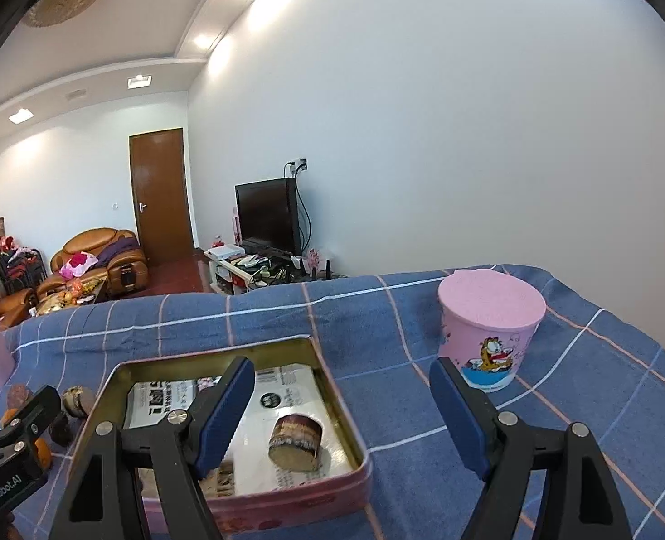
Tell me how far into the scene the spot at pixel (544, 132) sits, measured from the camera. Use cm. I'd estimate 59.2 cm.
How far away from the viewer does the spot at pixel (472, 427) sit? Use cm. Maybe 6.5 cm.
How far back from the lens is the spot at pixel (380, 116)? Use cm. 107.8 cm, roughly.
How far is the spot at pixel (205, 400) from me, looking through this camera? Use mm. I'd estimate 77 mm.
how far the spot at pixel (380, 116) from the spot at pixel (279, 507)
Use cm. Just about 128.2 cm.
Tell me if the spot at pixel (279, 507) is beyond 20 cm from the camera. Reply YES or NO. NO
